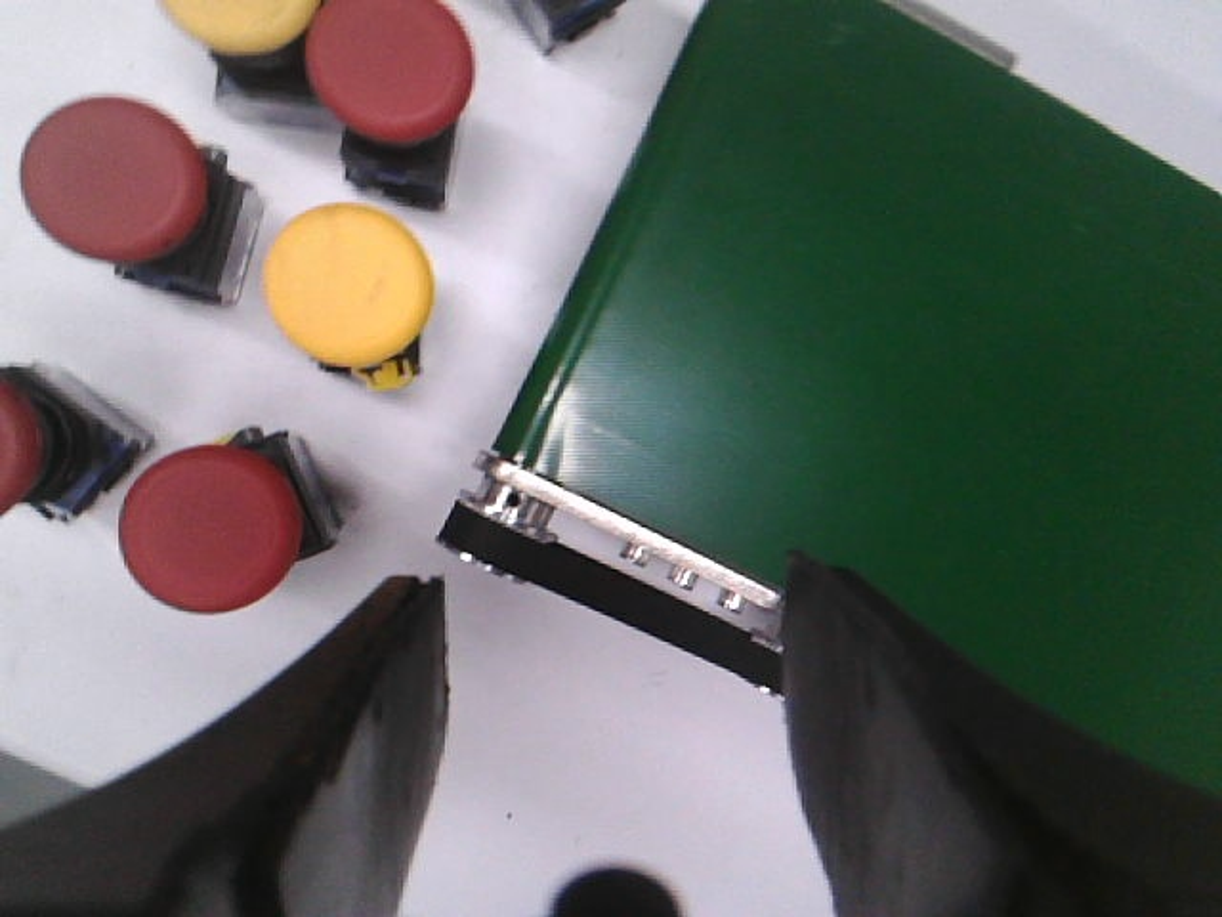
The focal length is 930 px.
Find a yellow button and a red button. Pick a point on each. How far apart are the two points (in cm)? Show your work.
Yellow button: at (346, 268), depth ≈ 21.7 cm
Red button: at (111, 172), depth ≈ 21.0 cm
Offset in the image plane ≈ 5.4 cm
Depth offset = 21.7 − 21.0 = 0.7 cm
Total distance = √(offset in the image plane² + depth offset²) = √(5.4² + 0.7²) = 5.4 cm
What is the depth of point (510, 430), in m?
0.229
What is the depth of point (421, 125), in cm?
22.2
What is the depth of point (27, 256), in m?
0.275
